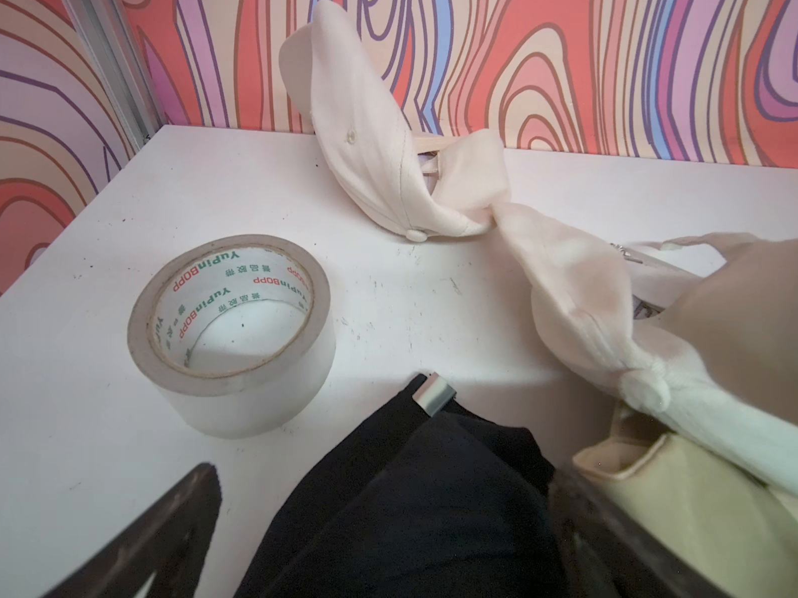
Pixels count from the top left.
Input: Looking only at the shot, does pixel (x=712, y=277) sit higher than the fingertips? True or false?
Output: True.
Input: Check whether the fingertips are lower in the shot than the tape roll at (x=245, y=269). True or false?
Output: True.
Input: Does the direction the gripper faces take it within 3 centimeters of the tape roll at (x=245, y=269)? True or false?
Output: false
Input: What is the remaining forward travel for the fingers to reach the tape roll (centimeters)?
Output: Roughly 12.6 centimeters ahead of the tips.
